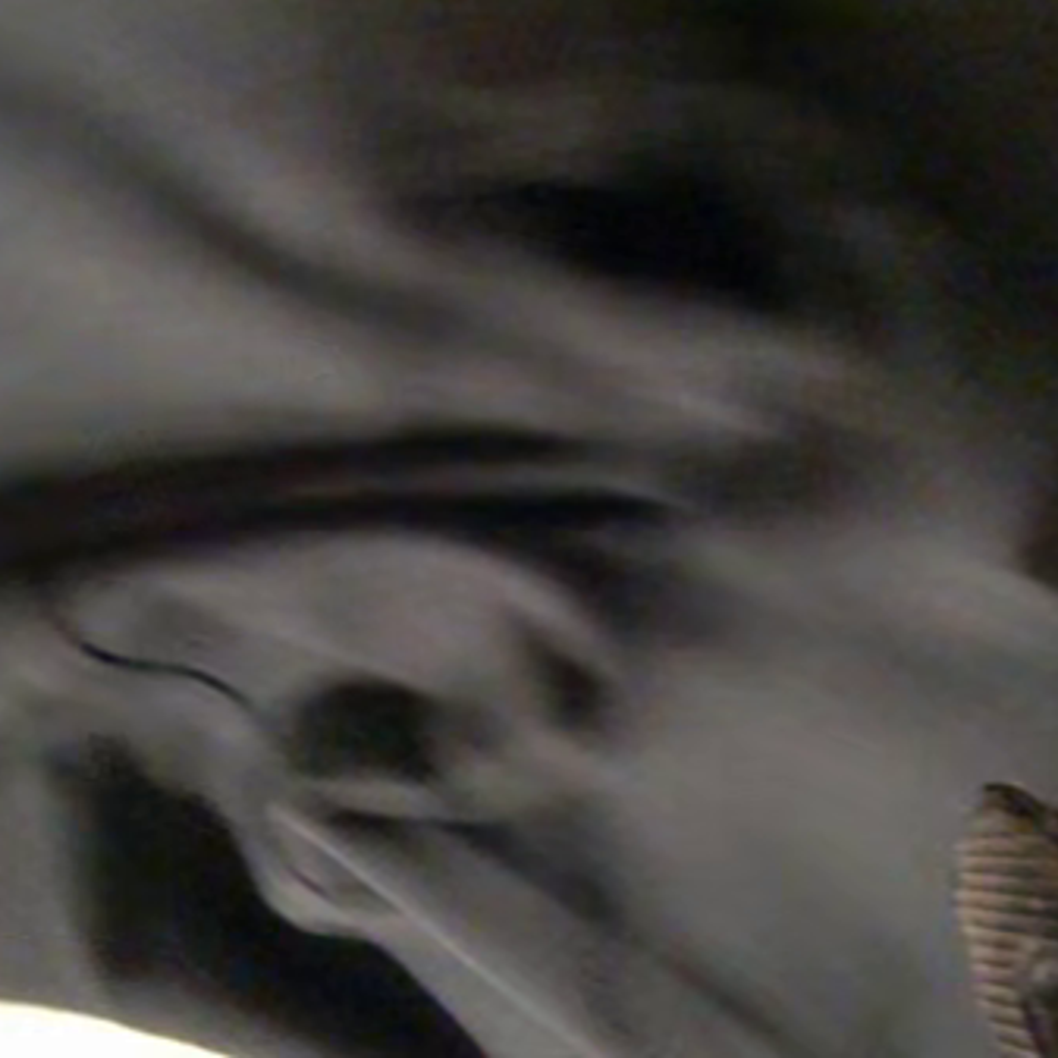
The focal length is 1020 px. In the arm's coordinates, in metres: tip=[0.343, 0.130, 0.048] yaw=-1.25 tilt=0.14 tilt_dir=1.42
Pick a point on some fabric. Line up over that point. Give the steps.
Fabric: pixel (441, 409)
Going straight down, the gripper lands at: (522, 584)
Offset right in the image: about -0.012 m
Offset up in the image: about 0.026 m
Image right, in the arm's axes = (cos(yaw), sin(yaw)) = (cos(-1.25), sin(-1.25)) = (0.315, -0.949)
Image up, in the arm's axes = (-sin(yaw), cos(yaw)) = (0.949, 0.315)
Move = offset right * image right + offset up * image up = -0.012 * (0.315, -0.949) + 0.026 * (0.949, 0.315) = (0.021, 0.020) m
Target = tip + move = (0.343, 0.130) + (0.021, 0.020) = (0.364, 0.150) m
Distance to move = sqrt(0.021^2 + 0.020^2) = 0.029 m
Already lined up (within 0.02 m)? 0.029 >= 0.02, so no
